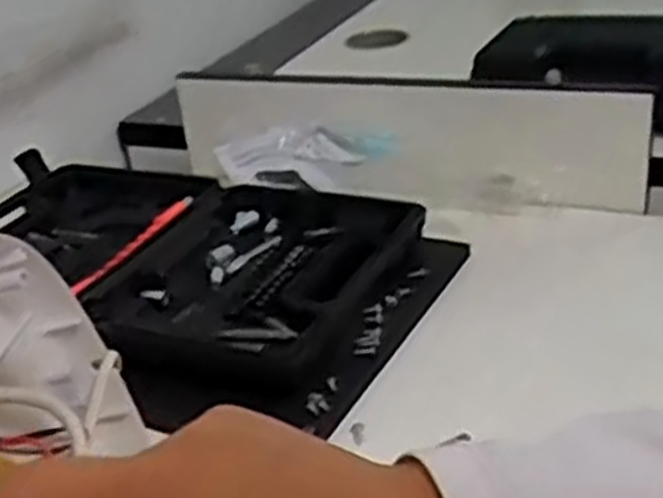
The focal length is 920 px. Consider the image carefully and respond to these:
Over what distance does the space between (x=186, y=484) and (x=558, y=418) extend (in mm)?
673

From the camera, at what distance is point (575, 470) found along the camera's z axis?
0.882ft

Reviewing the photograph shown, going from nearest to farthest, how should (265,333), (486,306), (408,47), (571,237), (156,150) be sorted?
(265,333)
(571,237)
(486,306)
(156,150)
(408,47)

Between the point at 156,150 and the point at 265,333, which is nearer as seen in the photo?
the point at 265,333

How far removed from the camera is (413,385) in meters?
0.848

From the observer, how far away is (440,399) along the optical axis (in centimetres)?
85.0

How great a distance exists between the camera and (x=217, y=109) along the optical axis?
0.796 metres

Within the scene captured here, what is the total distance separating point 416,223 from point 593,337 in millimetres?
222

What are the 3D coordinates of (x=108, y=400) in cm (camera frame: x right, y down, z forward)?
(-9.8, 6.6, 40.1)

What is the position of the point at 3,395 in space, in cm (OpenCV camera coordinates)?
(-13.0, 5.8, 36.2)

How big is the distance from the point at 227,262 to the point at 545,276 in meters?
0.268

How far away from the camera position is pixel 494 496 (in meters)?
0.253

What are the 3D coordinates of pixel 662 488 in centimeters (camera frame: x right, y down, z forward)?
(9.7, 7.0, 26.9)

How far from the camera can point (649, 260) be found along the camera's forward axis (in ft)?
2.322

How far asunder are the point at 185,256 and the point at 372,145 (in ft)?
0.573

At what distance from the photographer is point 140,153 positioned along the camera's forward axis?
0.983m

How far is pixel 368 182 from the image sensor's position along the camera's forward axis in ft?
2.425

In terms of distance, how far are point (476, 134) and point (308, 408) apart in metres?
0.305

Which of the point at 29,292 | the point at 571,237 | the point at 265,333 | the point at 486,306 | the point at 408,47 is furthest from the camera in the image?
the point at 408,47

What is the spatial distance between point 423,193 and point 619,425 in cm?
44.7

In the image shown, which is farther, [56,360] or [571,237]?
[571,237]

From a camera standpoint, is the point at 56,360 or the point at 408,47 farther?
the point at 408,47

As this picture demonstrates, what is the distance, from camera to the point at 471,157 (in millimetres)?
728
